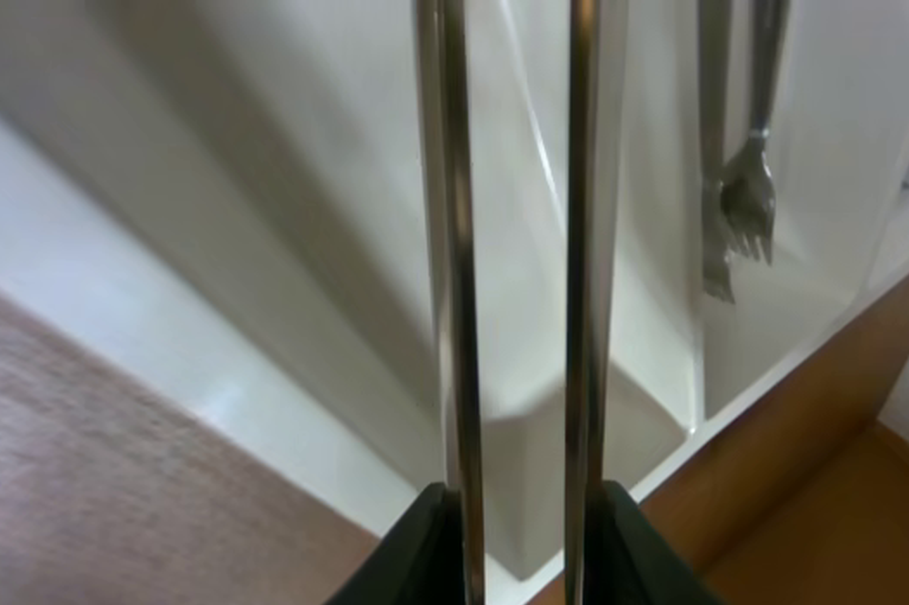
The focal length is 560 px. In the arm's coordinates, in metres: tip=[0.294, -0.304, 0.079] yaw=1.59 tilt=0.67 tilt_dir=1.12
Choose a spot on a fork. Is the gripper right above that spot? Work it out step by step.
Fork: pixel (747, 192)
Where the gripper would land: (337, 255)
Gap right in the image ≈ 0.161 m
Gap up in the image ≈ -0.027 m (measured in the arm's xy plane; from this camera angle, the point appears above the landing spot)
Image right, in the arm's axes = (cos(yaw), sin(yaw)) = (cos(1.59), sin(1.59)) = (-0.019, 1.000)
Image up, in the arm's axes = (-sin(yaw), cos(yaw)) = (-1.000, -0.019)
Move = gap right × image right + gap up × image up = 0.161 × (-0.019, 1.000) + (-0.027) × (-1.000, -0.019) = (0.024, 0.162) m
Goal = tip + move = (0.294, -0.304) + (0.024, 0.162) = (0.318, -0.142) m
Length of the move = √(0.024² + 0.162²) = 0.164 m
Lined up (within 0.02 m)? 0.164 ≥ 0.02, so no
